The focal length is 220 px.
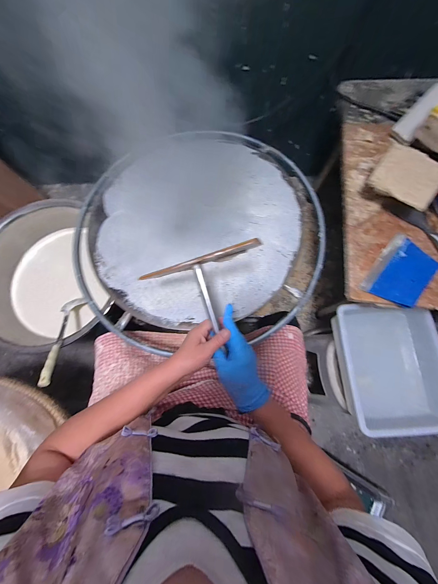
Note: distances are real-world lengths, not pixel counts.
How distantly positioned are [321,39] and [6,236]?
4.103 ft

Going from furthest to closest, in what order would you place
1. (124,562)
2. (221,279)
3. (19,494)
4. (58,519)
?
(221,279) > (19,494) > (58,519) > (124,562)

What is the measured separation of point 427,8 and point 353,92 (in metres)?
0.26

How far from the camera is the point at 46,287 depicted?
2.858 ft

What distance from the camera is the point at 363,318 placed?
26.25 inches

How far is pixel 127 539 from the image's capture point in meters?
0.17

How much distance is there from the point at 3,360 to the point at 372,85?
1.95m

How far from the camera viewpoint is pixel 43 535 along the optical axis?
0.601 ft

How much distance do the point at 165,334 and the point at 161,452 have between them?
0.44m

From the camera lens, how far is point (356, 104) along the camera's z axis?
0.73 metres

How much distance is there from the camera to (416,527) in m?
0.87

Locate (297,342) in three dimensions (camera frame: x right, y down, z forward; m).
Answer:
(0.223, 0.142, 0.619)

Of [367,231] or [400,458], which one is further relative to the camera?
[400,458]

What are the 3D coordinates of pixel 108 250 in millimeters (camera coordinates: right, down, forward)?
(-292, -110, 577)

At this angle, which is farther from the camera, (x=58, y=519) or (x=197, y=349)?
(x=197, y=349)

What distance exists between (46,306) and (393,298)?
3.804 feet

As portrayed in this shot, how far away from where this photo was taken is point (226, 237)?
591mm

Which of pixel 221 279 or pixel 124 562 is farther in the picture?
pixel 221 279

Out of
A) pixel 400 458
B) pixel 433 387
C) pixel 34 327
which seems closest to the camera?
pixel 433 387

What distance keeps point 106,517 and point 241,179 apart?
68.7 centimetres

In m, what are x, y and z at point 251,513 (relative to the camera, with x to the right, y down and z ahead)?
(0.030, 0.202, 0.200)

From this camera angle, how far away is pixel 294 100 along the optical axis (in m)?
0.88

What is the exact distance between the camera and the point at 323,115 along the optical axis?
935mm
